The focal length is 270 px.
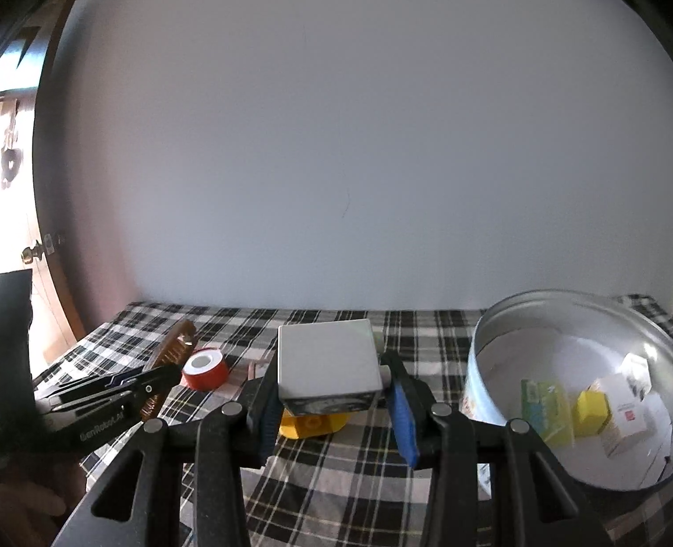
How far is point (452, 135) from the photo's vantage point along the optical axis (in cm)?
27.4

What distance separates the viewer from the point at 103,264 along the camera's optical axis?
0.503 m

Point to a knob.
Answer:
[33,252]

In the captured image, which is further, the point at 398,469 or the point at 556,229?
the point at 556,229

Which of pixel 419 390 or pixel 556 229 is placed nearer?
pixel 419 390

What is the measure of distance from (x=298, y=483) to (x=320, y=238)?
0.288 metres

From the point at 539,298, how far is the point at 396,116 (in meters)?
0.265

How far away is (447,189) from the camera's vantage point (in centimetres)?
30.1

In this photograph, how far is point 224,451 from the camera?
52 millimetres

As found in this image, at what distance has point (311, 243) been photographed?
367 millimetres

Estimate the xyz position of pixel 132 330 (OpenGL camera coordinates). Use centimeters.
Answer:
(-36.3, -9.6, -37.7)

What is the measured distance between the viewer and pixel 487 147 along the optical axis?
0.268 m

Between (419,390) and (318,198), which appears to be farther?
(318,198)

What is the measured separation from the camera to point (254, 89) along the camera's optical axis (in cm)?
29.6

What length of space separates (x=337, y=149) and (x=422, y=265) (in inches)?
7.25

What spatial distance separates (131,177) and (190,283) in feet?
0.821

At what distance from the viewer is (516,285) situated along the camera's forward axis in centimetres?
32.3

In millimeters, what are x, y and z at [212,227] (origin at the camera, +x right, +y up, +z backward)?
(-193, 73, -392)

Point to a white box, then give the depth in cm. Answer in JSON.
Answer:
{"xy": [327, 363], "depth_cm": 9.5}
